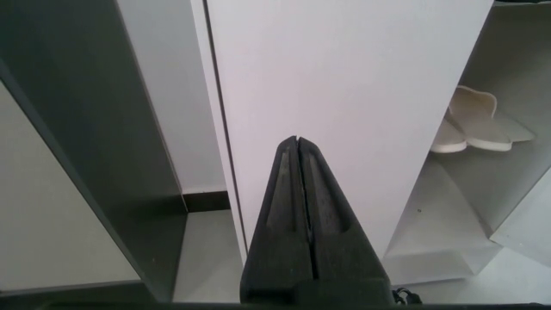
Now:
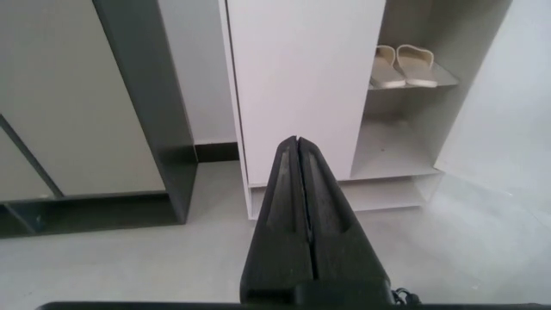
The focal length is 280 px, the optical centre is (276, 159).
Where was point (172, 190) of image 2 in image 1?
[150, 277]
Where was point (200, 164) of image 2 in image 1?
[190, 215]
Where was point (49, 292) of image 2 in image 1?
out of view
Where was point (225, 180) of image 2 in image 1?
[220, 239]
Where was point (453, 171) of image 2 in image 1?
[518, 248]
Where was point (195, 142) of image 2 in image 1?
[183, 191]
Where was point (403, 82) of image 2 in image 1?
[463, 144]
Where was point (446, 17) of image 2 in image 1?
[512, 47]
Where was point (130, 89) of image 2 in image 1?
[74, 173]
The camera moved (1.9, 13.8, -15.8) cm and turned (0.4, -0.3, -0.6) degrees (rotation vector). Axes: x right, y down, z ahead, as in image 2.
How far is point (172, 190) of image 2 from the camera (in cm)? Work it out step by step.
Match in image 1: (150, 277)
Lens distortion: small
With the camera's turn undone = (150, 277) rotated by (-0.4, 0.3, 0.6) degrees = (150, 278)
Parallax in y = 278 - 190 = 88 px
Pixels from centre = 278 - 159 = 119 px
Depth = (focal length × move down - pixels from centre × move ahead) / parallax = (280 × 13.8 - 119 × (-15.8)) / 88 = (3864 - (-1880.2)) / 88 = 5744.2 / 88 = 65.3 cm
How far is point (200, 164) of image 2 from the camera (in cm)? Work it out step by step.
Match in image 1: (190, 215)
Lens distortion: small
With the camera's turn undone = (190, 215) rotated by (-0.4, 0.3, 0.6) degrees = (191, 216)
Parallax in y = 216 - 164 = 52 px
Pixels from centre = 216 - 159 = 57 px
Depth = (focal length × move down - pixels from centre × move ahead) / parallax = (280 × 13.8 - 57 × (-15.8)) / 52 = (3864 - (-900.6)) / 52 = 4764.6 / 52 = 91.6 cm
